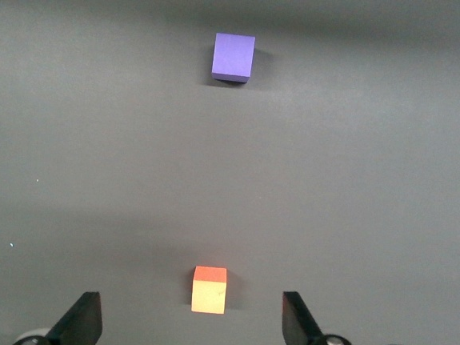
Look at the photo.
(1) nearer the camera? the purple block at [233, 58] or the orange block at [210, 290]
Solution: the purple block
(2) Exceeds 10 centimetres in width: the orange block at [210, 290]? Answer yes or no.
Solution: no
